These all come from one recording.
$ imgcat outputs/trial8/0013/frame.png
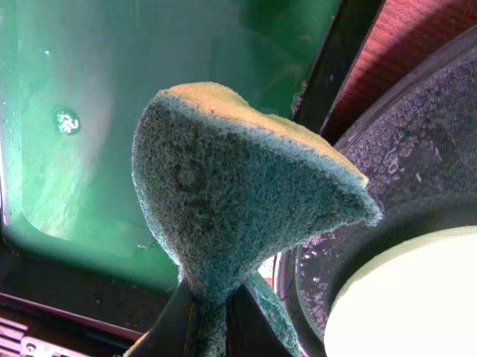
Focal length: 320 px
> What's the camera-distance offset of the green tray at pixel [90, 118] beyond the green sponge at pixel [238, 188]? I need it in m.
0.115 m
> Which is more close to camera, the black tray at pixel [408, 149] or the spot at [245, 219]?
the spot at [245, 219]
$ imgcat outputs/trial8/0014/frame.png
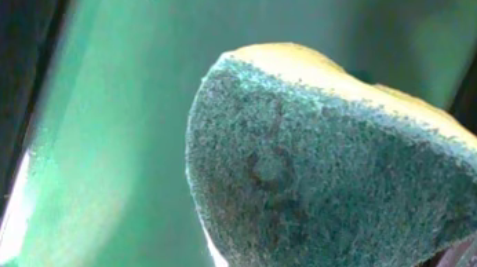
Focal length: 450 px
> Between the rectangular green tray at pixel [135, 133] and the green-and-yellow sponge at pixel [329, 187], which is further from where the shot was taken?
the rectangular green tray
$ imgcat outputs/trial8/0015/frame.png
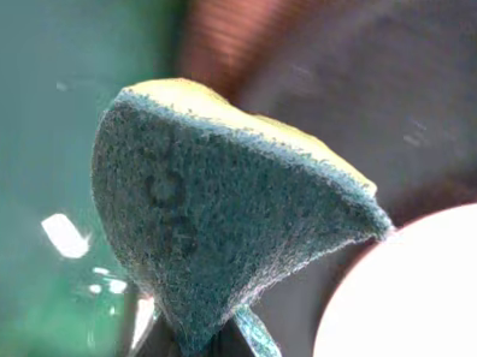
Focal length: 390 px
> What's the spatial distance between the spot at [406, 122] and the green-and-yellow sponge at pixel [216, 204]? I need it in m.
0.178 m
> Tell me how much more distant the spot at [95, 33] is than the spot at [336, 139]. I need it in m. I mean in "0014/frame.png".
0.147 m
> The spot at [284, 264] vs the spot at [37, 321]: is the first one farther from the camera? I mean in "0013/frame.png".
no
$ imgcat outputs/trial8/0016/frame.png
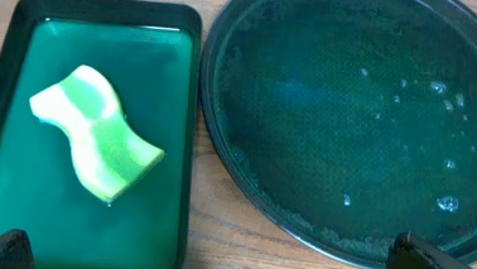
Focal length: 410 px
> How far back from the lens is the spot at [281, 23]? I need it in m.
0.464 m
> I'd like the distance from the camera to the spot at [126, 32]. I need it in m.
0.437 m
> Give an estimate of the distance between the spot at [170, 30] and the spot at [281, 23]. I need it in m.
0.126 m
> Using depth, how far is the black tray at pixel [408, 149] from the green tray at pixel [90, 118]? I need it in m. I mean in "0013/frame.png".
0.186 m
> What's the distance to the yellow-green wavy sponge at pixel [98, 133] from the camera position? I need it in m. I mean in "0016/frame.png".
0.357 m
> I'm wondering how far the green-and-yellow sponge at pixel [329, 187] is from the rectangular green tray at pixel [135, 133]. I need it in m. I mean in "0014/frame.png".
0.161 m
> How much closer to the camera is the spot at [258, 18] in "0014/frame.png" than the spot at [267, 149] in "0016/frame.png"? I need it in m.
0.198 m
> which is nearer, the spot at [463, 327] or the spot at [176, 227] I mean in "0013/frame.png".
the spot at [176, 227]
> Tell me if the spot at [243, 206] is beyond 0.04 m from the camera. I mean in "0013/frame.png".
yes
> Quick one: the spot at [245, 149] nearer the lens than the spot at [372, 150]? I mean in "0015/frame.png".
yes
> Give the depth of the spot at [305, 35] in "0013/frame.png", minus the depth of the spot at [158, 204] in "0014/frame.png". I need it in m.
-0.060 m
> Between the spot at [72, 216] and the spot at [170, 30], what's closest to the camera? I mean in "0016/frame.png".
the spot at [72, 216]
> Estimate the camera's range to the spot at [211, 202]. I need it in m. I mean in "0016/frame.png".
0.381 m
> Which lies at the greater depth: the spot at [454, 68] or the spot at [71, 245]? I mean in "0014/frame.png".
the spot at [71, 245]
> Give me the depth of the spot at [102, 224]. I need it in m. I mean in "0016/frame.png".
0.356 m
